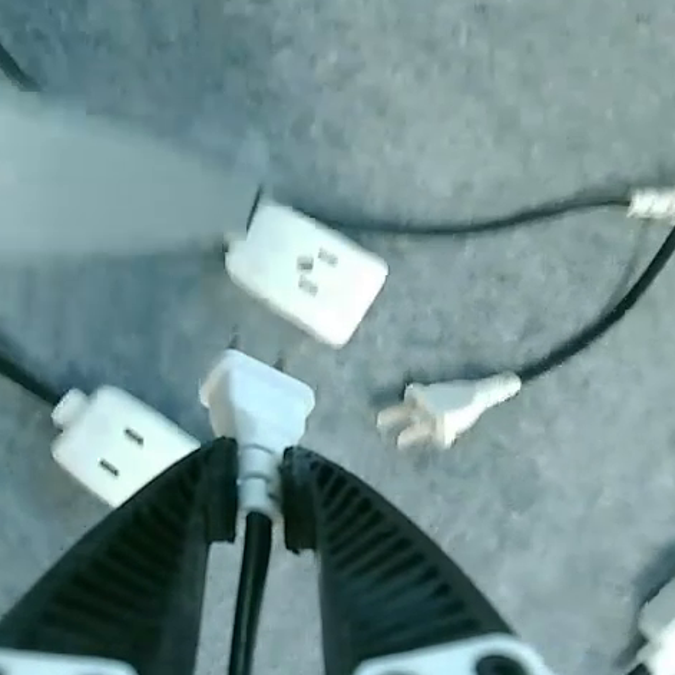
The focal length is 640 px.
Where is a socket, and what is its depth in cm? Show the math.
Position in the image: (307, 274)
Opposite edges: (275, 313), (328, 228)
Apparent size = sqrt((328 - 275)^2 + (313 - 228)^2) = 100 px
Real size: about 3.3 cm
Distance = focal length * real size / apparent size = 640 * 3.3 / 100 = 21.1 cm
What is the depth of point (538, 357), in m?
0.243
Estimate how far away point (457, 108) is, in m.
0.252
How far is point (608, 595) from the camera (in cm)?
23.4
